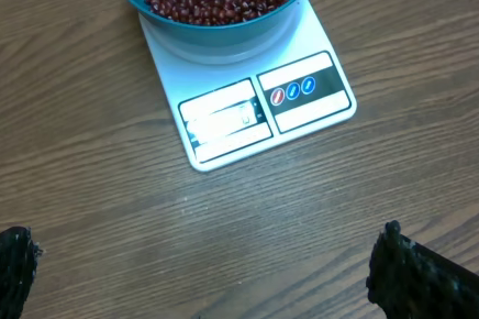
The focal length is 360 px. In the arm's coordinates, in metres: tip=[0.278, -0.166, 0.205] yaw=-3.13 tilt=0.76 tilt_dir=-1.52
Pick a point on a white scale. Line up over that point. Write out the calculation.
White scale: at (257, 100)
Where the gripper would land: (218, 239)
Error right in the picture ≈ 0.034 m
Error up in the picture ≈ 0.114 m
Picture right, in the arm's axes = (cos(yaw), sin(yaw)) = (cos(-3.13), sin(-3.13)) = (-1.000, -0.012)
Picture up, in the arm's axes = (-sin(yaw), cos(yaw)) = (0.012, -1.000)
Move = error right × picture right + error up × picture up = 0.034 × (-1.000, -0.012) + 0.114 × (0.012, -1.000) = (-0.033, -0.114) m
New position = tip + move = (0.278, -0.166) + (-0.033, -0.114) = (0.245, -0.280) m
Distance to move = √((-0.033)² + (-0.114)²) = 0.119 m
Lined up already (within 0.02 m)? 0.119 ≥ 0.02, so no
